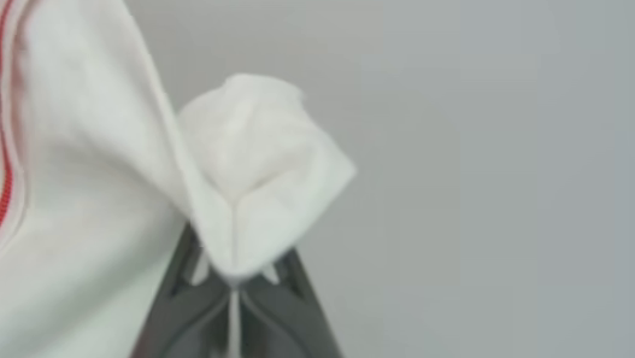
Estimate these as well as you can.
How far does the surface at (498,70) lie from the point of view of this shot? Roughly is fine. Tell me briefly.
Answer: Close to 427 millimetres.
How far does the surface at (610,200) lie from the point of view of this shot? Roughly is fine. Tell me briefly.
Answer: Close to 446 millimetres.
How far does the surface at (363,1) lie from the point of view of this shot? Roughly is fine. Tell me briefly.
Answer: Close to 410 millimetres.
How far does the surface at (556,171) lie from the point of view of this shot? Roughly is fine. Tell me briefly.
Answer: Close to 452 millimetres.
How far does the surface at (372,56) lie from the point of view of this shot? Roughly is fine. Tell me briefly.
Answer: Close to 430 millimetres.
How far does the surface at (470,210) lie from the point of view of this shot? Roughly is fine. Tell me briefly.
Answer: Close to 457 millimetres.
Q: distance between the surface at (484,157) and the surface at (363,1)? Roughly is fine. Answer in a sentence.
Answer: I'd say 148 millimetres.
In this picture, how far from the camera is the surface at (484,157)? Roughly is fine. Answer in a sentence.
Answer: It's 459 millimetres away.
